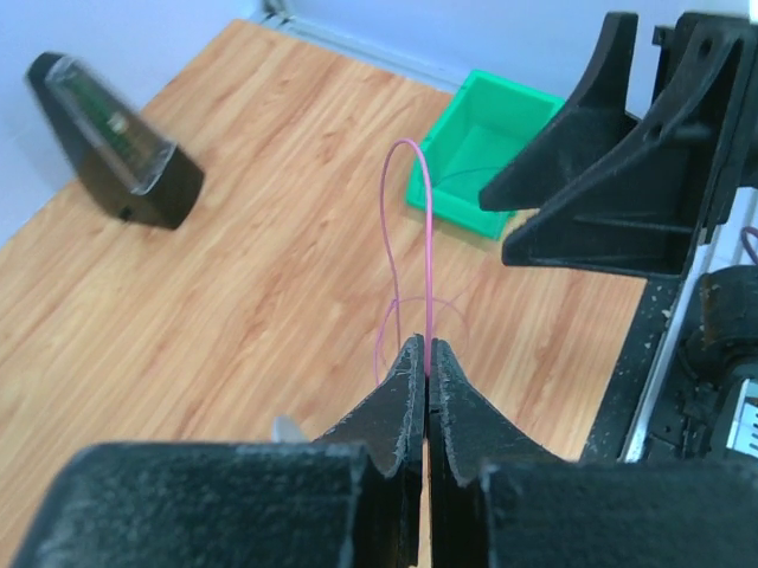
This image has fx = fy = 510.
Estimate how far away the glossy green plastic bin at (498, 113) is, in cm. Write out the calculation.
Actual span ≈ 18.4 cm
Edges: (448, 220), (510, 81)
Apparent span = √((510 − 448)² + (220 − 81)²) = 152 px
Distance = focal length × actual span ÷ apparent span = 510 × 18.4 ÷ 152 = 61.7 cm
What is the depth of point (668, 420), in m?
0.50
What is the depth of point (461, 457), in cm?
6.9
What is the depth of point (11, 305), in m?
0.58
